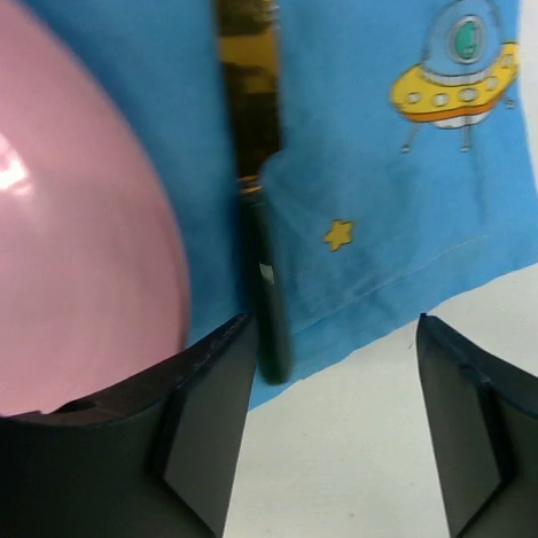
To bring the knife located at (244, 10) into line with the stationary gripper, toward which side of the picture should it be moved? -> Right.
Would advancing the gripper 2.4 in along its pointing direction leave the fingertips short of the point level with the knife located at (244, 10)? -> No.
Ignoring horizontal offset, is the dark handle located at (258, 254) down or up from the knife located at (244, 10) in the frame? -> Down.
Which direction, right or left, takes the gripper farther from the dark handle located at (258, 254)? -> Right.
